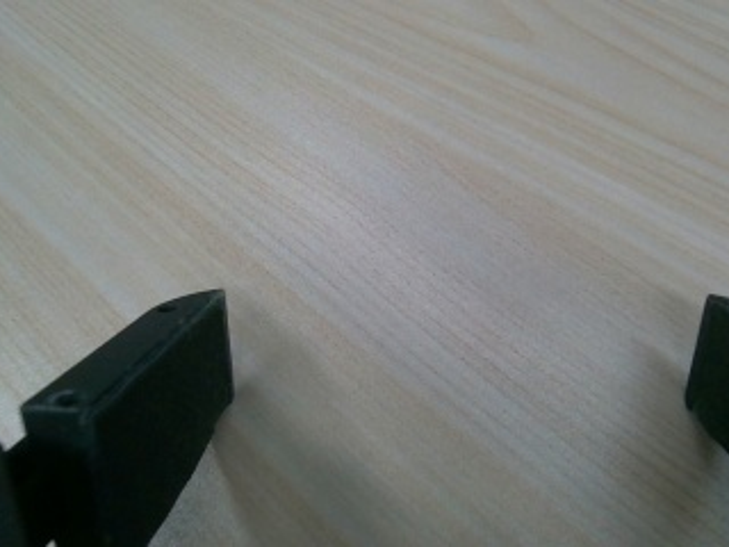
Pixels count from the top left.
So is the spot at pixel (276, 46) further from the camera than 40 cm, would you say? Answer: no
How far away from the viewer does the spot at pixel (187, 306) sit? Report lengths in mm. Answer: 78 mm
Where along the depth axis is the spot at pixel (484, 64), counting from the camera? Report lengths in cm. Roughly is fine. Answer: 14 cm
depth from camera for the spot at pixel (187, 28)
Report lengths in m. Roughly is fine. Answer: 0.16 m
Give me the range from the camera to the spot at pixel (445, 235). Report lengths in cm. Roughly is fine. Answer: 12 cm
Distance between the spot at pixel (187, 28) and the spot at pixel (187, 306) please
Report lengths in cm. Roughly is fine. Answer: 12 cm
